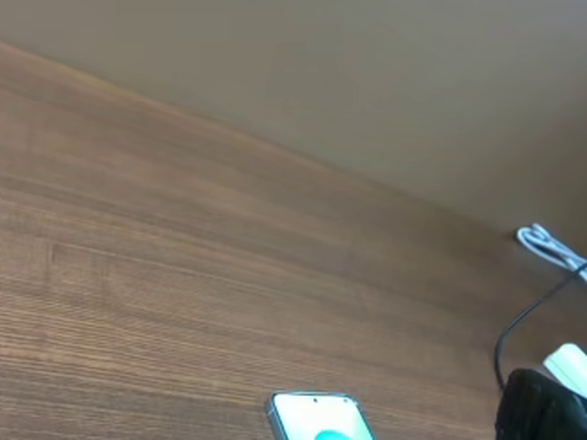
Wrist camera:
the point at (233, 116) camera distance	664 mm
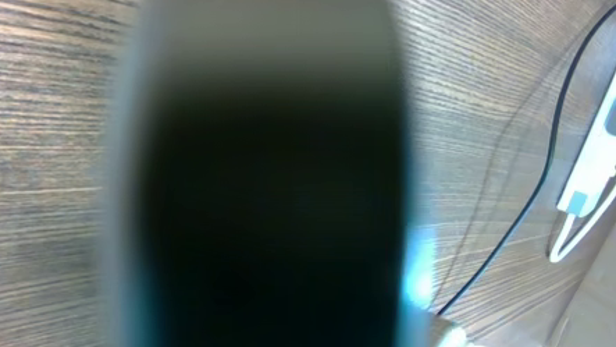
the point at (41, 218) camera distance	140 mm
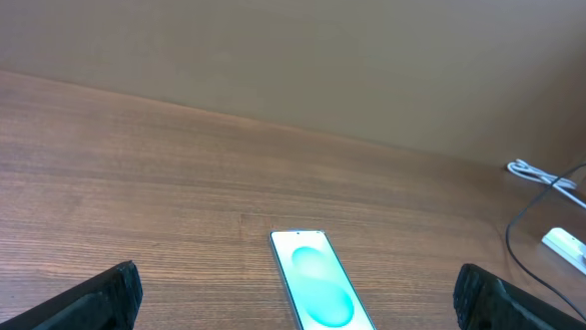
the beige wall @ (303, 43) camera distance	569 mm
